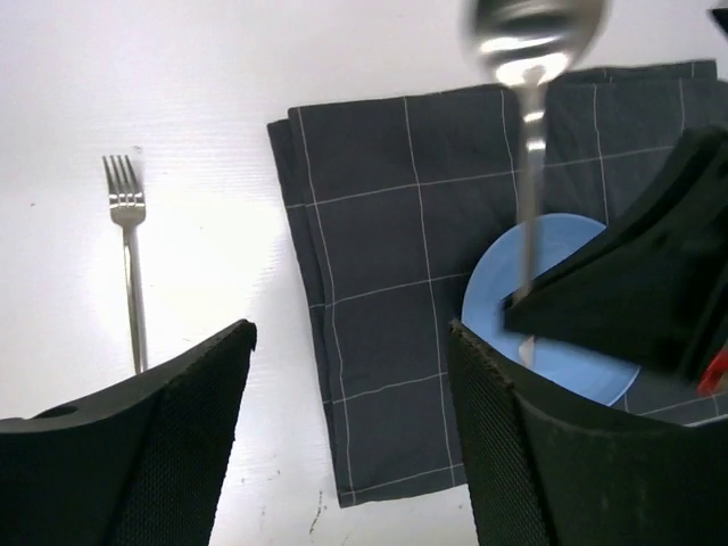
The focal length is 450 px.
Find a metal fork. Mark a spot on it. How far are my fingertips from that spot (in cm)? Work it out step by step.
Where the fingertips would meet: pixel (345, 327), depth ≈ 14.9 cm
Metal fork: pixel (127, 207), depth ≈ 37.1 cm
Forward = object depth − fingertip depth = 37.1 − 14.9 = 22.2 cm
Right of the fingertips ≈ -19.1 cm
Down from the fingertips ≈ -7.5 cm
Total distance = √(forward² + right² + down²) = √(22.2² + (-19.1)² + (-7.5)²) = 30.2 cm
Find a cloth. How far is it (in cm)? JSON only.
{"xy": [398, 187], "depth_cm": 40.8}
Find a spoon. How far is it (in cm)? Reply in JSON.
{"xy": [527, 42], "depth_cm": 15.2}
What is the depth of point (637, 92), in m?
0.446
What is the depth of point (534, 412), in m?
0.074
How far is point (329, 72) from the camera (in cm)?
39.9
